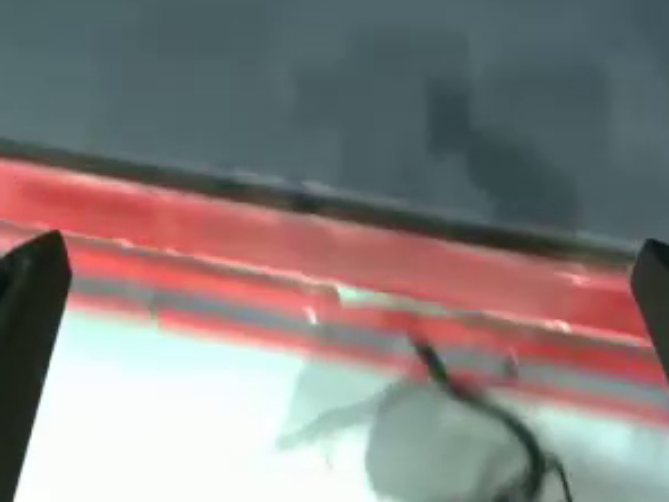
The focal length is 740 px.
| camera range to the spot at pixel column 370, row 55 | 273 mm |
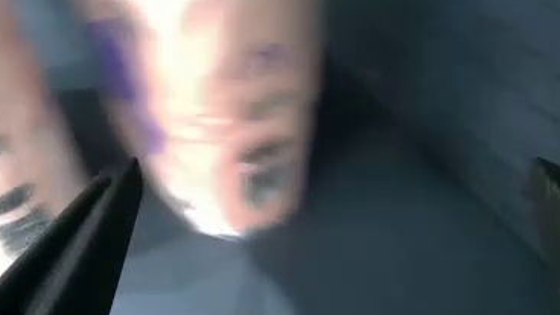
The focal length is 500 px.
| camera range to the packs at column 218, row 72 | 200 mm |
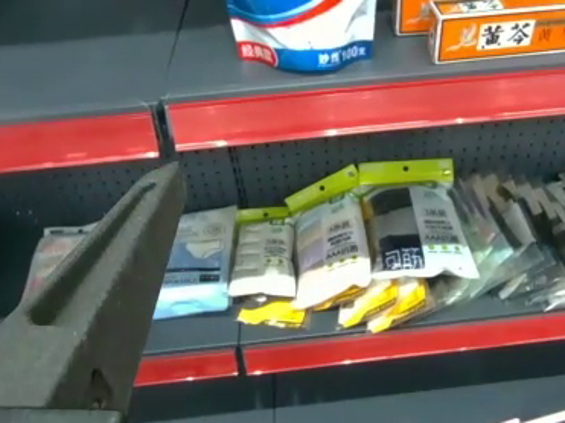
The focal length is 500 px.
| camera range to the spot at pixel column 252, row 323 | 753 mm |
